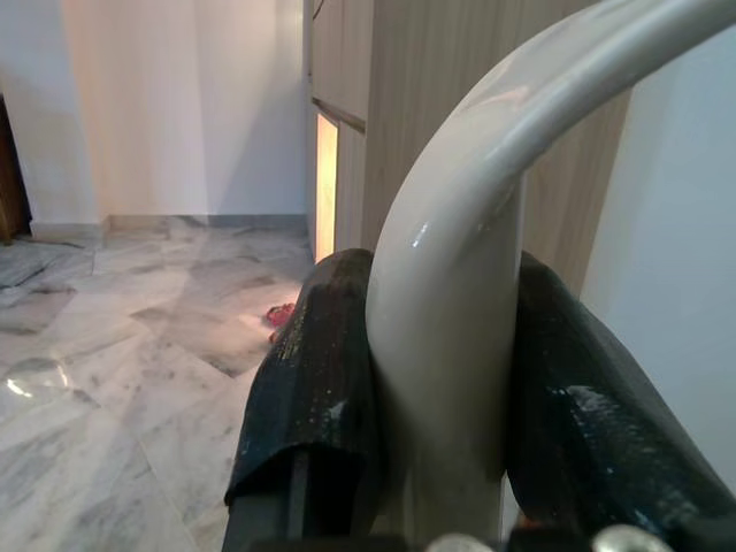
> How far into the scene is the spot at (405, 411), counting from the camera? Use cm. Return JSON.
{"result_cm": 6.3}
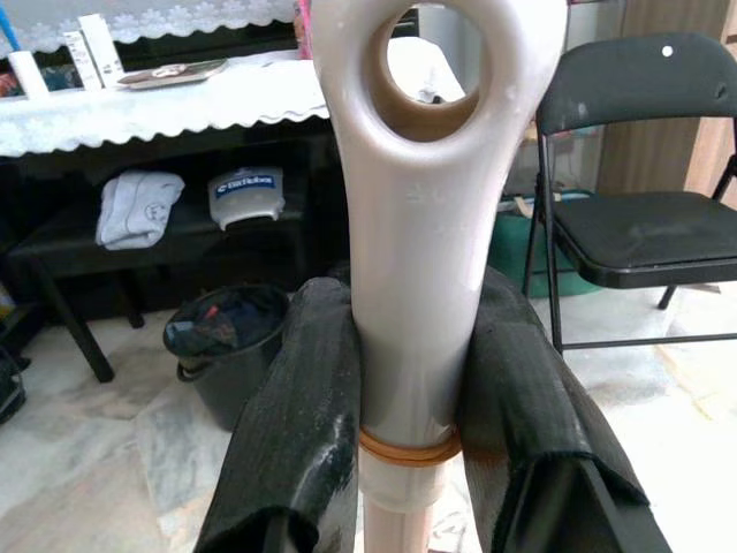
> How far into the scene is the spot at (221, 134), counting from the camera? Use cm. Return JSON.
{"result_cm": 100.6}
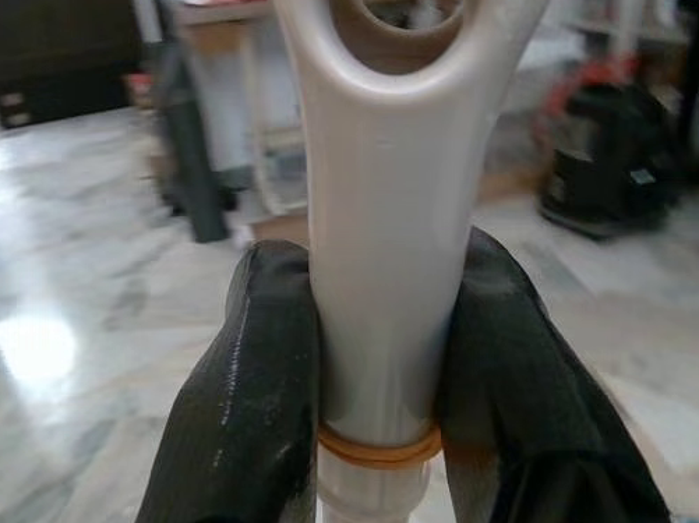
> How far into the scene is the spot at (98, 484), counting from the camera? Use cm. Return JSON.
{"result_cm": 96.1}
